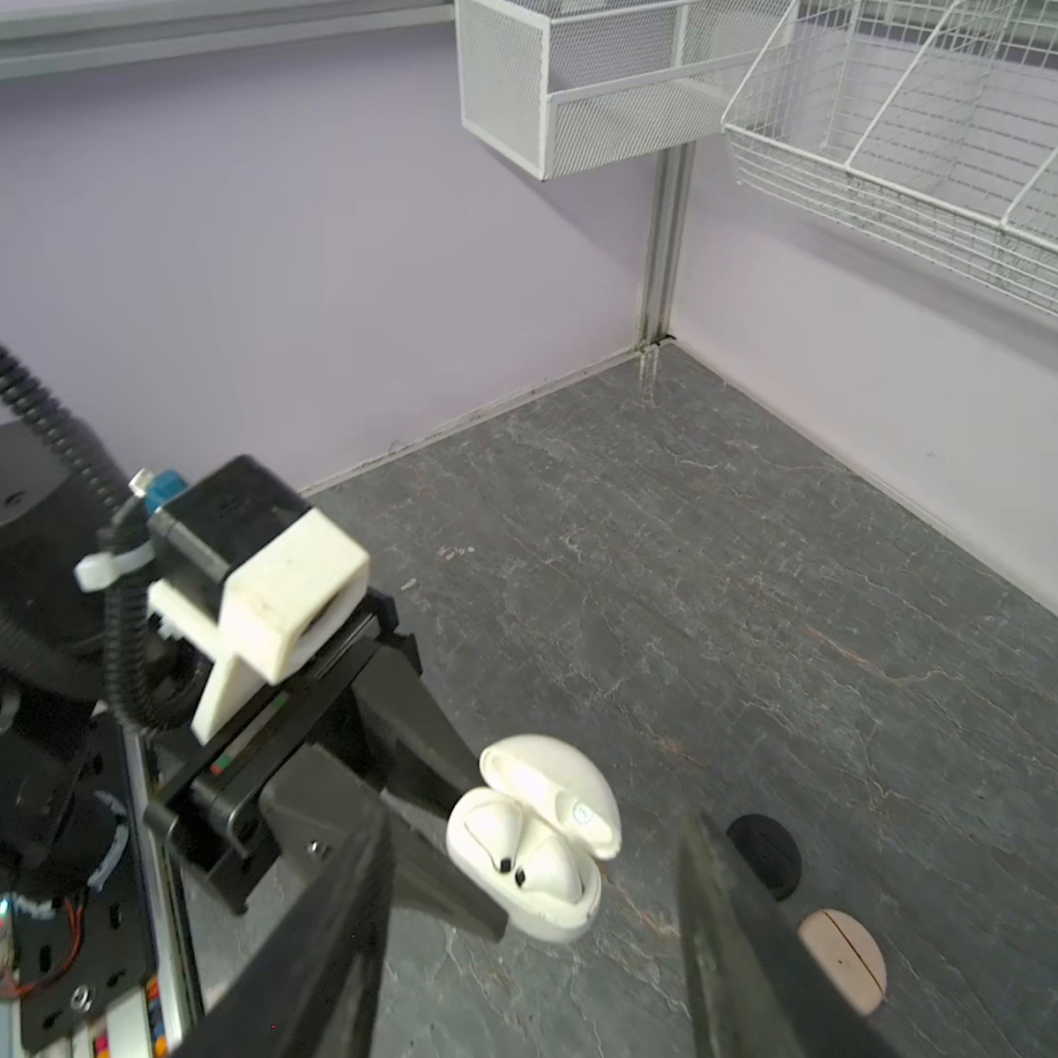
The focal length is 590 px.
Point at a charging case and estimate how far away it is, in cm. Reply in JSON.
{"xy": [537, 773], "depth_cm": 17.7}
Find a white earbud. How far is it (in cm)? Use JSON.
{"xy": [496, 821], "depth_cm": 17.2}
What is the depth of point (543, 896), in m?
0.166
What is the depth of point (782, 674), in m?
0.496
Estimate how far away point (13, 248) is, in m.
0.450
